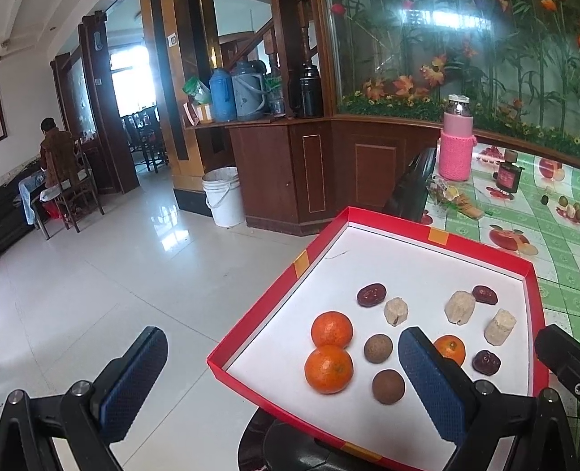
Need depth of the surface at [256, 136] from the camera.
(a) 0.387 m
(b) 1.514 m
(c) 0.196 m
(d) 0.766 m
b

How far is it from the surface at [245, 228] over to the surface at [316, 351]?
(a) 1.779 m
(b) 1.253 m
a

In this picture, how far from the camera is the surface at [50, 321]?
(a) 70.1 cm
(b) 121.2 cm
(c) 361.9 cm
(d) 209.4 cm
b

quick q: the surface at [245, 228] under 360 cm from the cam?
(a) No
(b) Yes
b

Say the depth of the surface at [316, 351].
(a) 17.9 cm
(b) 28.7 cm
a

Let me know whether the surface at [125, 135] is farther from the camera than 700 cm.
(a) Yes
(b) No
b

